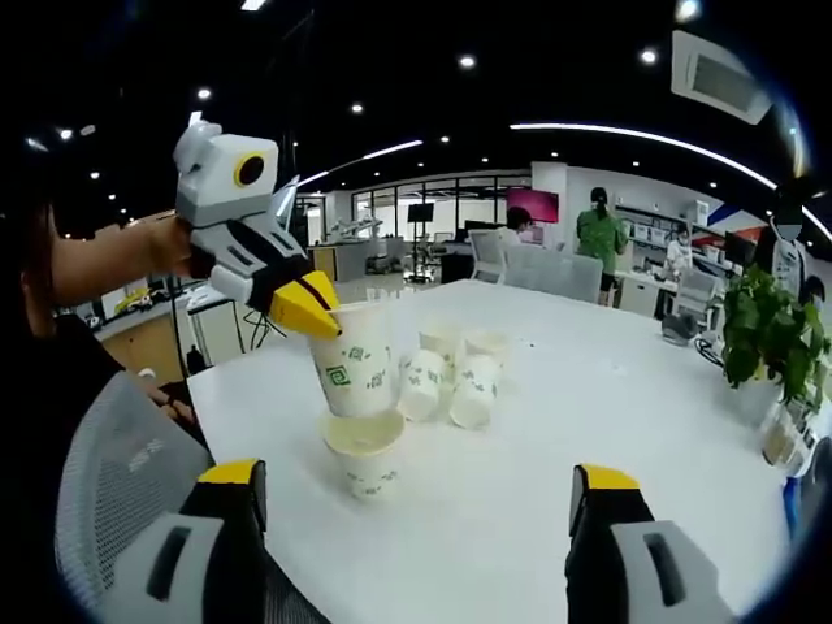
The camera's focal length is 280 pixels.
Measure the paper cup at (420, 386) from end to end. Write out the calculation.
Real span ~ 10.1 cm
Opposite edges: (414, 421), (427, 352)
Apparent span = sqrt((427 - 414)**2 + (421 - 352)**2) = 70 px
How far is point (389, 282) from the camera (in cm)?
493.5
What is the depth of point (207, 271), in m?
0.15
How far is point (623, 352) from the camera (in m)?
0.55
